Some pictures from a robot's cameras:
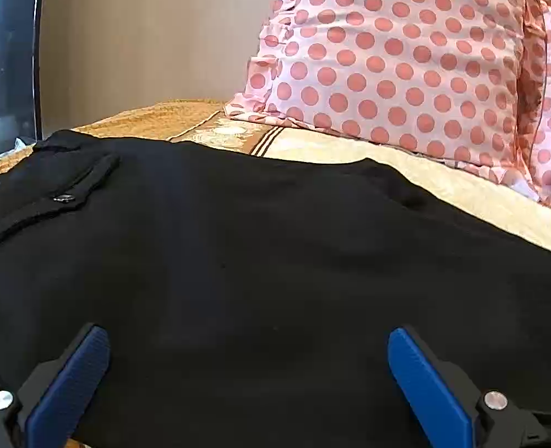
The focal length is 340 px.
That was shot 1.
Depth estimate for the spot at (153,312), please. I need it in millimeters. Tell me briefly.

121 mm from the camera.

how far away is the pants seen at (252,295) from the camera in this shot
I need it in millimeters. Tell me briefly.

Roughly 136 mm from the viewpoint.

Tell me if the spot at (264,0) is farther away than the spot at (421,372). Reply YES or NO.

YES

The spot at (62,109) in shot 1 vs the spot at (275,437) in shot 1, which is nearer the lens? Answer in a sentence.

The spot at (275,437) in shot 1 is nearer the lens.

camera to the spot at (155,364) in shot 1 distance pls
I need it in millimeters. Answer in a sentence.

That's 102 mm.

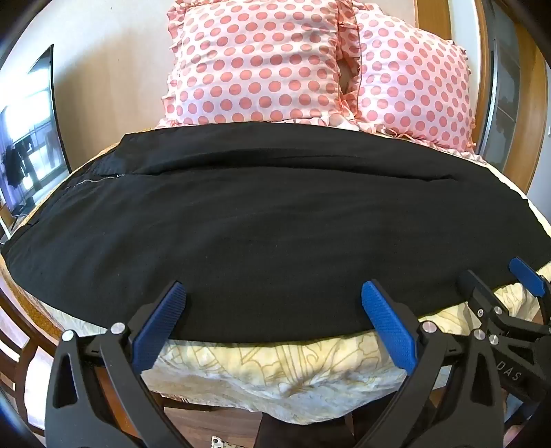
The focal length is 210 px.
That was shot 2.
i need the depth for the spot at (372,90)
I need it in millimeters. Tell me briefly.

412 mm, roughly.

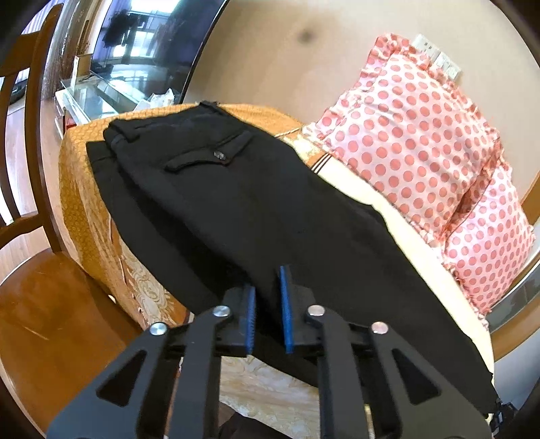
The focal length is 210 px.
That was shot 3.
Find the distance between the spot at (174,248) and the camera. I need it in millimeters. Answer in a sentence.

I'd estimate 118 mm.

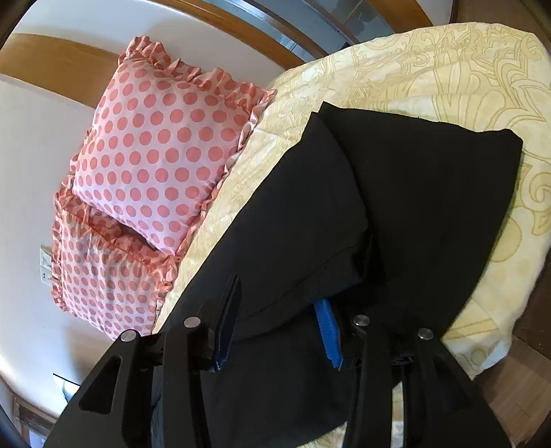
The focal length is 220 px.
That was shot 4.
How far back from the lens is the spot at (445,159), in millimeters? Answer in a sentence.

The depth is 87 mm.

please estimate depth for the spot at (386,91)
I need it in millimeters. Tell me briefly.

Depth: 141 mm.

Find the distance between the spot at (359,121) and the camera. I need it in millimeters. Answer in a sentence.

I'd estimate 147 mm.

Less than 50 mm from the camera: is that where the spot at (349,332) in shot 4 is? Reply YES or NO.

NO

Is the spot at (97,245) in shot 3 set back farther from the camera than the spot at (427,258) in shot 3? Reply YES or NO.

NO

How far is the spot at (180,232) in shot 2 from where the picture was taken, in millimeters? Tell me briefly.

Looks like 150 mm.

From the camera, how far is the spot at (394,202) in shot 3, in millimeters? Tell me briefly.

Depth: 457 mm.

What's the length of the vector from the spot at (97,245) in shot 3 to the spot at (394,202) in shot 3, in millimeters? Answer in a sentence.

I'd say 613 mm.

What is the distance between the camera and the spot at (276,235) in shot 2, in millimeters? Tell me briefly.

Estimated at 150 mm.

